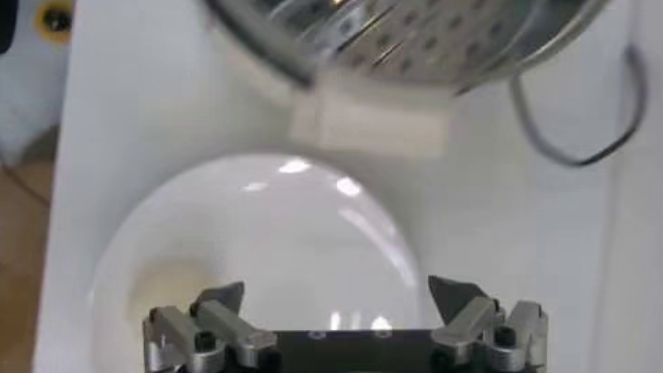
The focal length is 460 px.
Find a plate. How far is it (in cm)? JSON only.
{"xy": [264, 220], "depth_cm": 43.7}
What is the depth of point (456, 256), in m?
0.485
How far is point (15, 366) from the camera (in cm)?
107.7
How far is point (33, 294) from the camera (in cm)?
108.0
